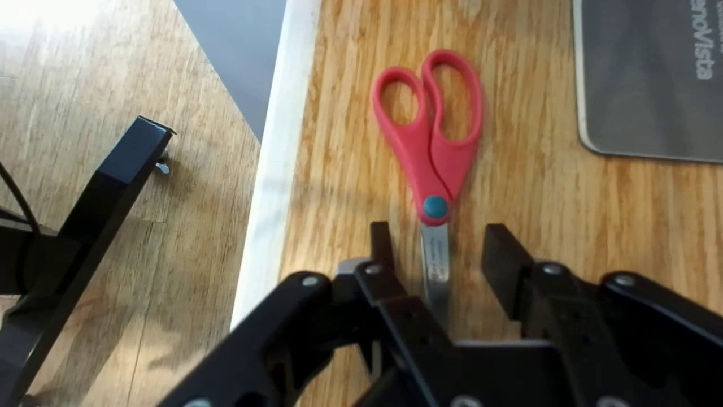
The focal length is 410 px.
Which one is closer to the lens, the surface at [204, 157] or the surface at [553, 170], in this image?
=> the surface at [553, 170]
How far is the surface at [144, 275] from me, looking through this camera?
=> ~34.9 in
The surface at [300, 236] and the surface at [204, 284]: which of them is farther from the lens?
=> the surface at [204, 284]
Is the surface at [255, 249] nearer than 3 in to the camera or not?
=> no
